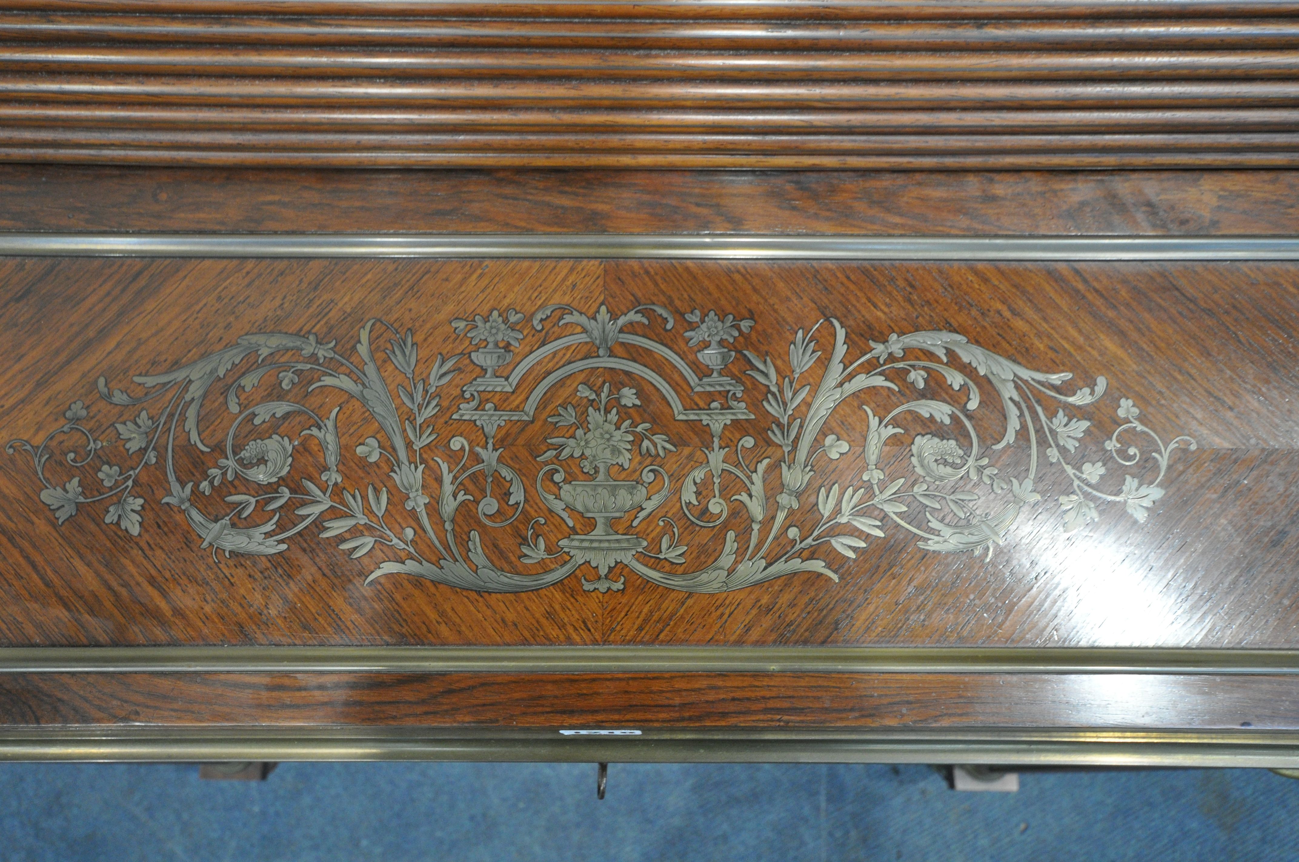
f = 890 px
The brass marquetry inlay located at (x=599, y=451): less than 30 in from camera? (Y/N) Y
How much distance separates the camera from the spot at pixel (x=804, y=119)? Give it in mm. I'd say 402 mm.
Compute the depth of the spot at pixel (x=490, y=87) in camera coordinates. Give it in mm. Approximately 396 mm.
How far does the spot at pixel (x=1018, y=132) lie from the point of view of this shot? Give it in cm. The spot at pixel (x=1018, y=132) sits about 40.8 cm away.
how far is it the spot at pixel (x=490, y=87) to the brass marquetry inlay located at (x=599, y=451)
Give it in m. Looks like 0.170 m.
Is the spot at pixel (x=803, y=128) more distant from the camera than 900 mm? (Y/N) N
